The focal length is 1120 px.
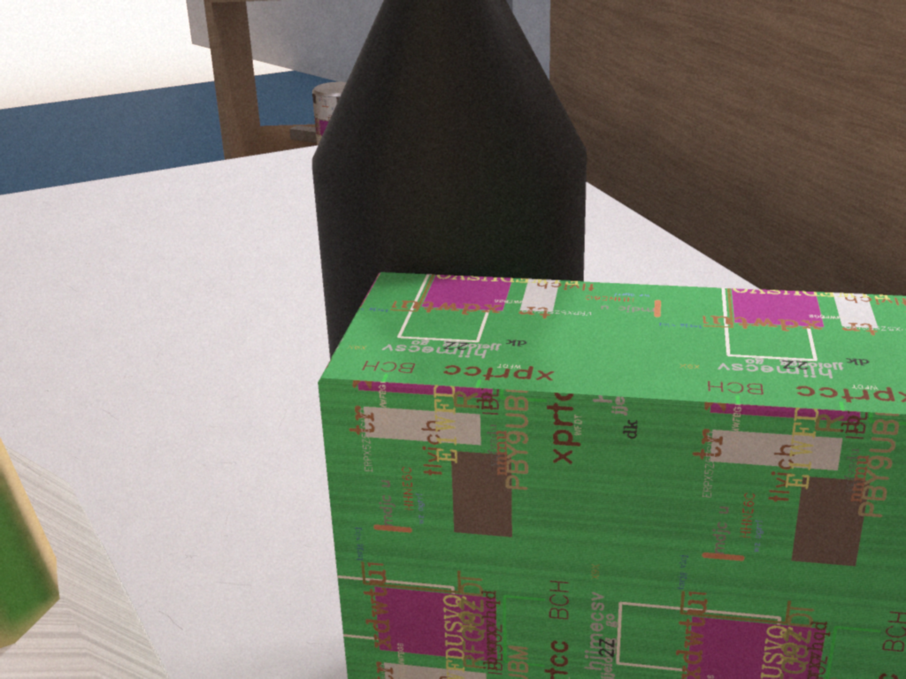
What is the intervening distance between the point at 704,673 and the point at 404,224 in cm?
14.9

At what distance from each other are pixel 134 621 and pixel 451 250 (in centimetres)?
15.0

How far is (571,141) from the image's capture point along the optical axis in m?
0.344

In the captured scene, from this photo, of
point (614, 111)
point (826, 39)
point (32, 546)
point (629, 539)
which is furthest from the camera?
point (614, 111)

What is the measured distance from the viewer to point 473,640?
304 millimetres

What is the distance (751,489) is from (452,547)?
0.077 meters

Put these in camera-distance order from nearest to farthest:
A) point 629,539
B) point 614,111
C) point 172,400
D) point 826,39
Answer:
1. point 629,539
2. point 172,400
3. point 826,39
4. point 614,111

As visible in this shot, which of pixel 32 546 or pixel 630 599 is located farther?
pixel 630 599

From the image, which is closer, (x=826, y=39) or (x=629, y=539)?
(x=629, y=539)

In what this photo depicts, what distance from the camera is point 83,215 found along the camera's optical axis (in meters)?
0.972

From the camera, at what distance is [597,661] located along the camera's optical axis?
29.9cm

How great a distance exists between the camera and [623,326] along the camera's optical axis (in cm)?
29.3

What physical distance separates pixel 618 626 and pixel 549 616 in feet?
0.059

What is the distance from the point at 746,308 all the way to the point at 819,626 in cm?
8.3

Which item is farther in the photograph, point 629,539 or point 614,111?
point 614,111

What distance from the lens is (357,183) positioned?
0.330m

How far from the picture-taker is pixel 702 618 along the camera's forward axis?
28.6 centimetres

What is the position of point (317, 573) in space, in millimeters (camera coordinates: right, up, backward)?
(-65, -112, -538)

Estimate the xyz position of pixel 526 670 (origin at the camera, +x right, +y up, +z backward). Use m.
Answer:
(0.020, -0.090, -0.305)

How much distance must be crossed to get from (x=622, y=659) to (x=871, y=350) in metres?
0.103

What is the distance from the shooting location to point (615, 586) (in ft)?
0.940

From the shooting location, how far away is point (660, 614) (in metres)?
0.288

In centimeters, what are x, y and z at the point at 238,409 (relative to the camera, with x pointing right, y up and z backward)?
(-12.9, -4.2, -67.5)
